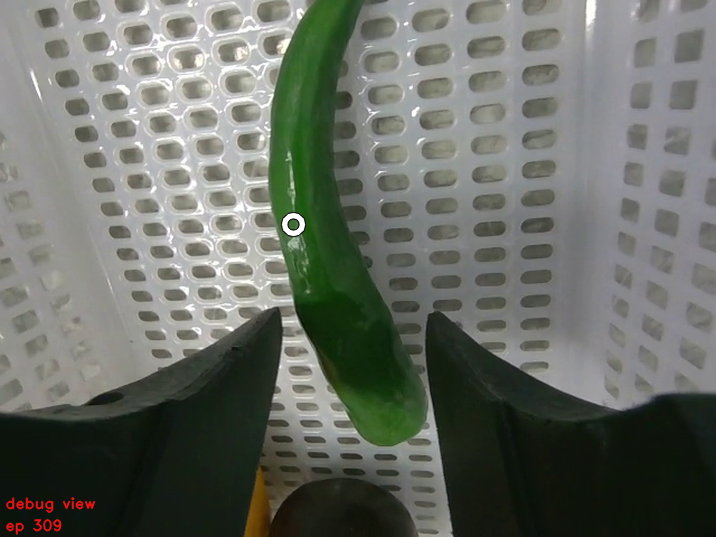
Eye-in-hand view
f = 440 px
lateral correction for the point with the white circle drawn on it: left
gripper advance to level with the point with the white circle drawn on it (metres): 0.010
